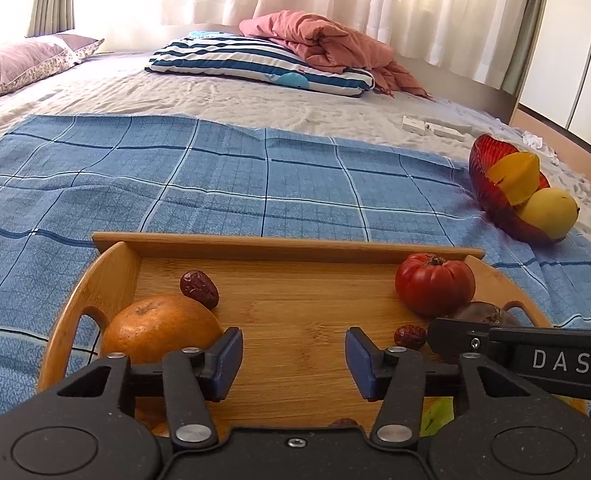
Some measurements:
1. Estimate how far from the lens the wooden tray located at 289,243 is. Answer in centimetres. Roughly is fine.
28 cm
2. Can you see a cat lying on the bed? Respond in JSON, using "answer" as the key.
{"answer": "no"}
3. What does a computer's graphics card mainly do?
Renders images for display
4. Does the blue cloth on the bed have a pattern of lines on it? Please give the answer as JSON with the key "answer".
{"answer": "yes"}
5. Say how far the red tomato located at 434,283 is from the surface at 80,42. Answer in centimetres. Roughly is fine.
157 cm
6. I wonder if the red tomato located at 434,283 is further away from the camera than the surface at 452,65. True or false?
false
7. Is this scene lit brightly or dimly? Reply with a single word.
Brightly
